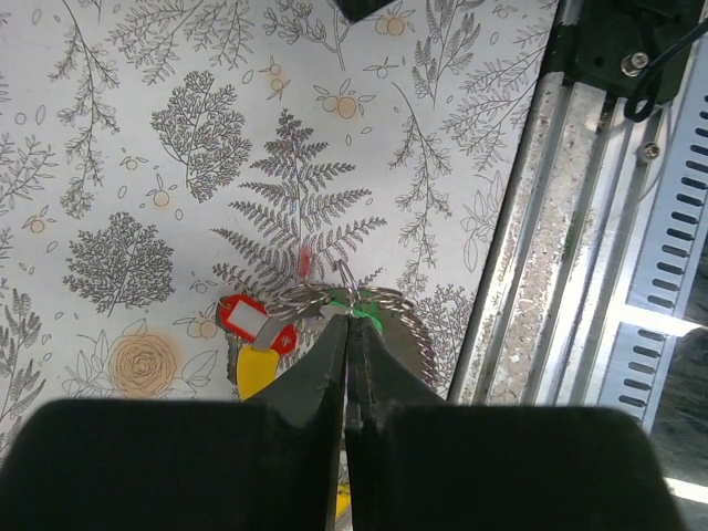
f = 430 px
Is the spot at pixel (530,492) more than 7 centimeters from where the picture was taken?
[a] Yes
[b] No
b
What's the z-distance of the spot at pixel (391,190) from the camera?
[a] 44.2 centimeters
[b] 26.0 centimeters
b
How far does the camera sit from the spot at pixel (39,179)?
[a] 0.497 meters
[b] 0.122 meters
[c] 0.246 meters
c
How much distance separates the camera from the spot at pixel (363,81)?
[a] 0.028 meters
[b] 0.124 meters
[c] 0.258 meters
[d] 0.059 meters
c
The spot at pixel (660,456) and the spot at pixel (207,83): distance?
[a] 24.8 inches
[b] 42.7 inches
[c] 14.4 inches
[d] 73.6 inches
c
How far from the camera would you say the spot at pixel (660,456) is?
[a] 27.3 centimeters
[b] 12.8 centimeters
a
